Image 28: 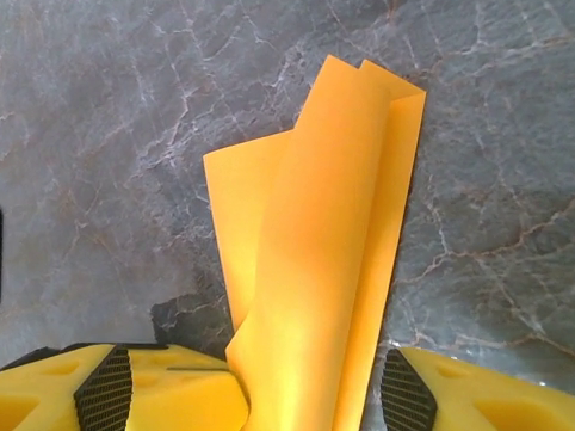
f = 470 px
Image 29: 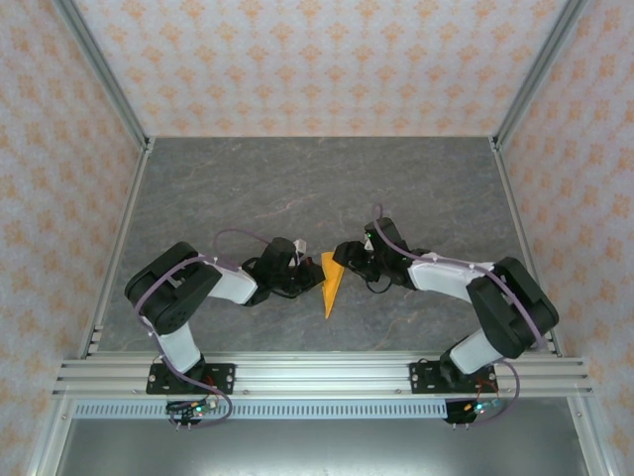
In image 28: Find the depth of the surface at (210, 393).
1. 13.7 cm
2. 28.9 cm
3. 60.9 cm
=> 1. 13.7 cm
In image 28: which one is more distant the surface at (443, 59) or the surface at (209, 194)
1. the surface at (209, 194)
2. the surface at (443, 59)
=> 1. the surface at (209, 194)
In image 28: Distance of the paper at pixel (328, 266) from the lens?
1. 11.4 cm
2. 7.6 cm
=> 1. 11.4 cm
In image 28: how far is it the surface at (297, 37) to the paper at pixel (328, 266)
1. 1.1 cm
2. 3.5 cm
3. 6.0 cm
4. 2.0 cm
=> 3. 6.0 cm
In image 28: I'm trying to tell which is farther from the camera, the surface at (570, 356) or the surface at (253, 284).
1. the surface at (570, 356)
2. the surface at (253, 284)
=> 2. the surface at (253, 284)
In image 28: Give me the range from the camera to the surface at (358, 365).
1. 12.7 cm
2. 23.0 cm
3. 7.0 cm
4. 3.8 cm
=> 1. 12.7 cm
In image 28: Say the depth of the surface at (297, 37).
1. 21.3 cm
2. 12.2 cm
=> 2. 12.2 cm
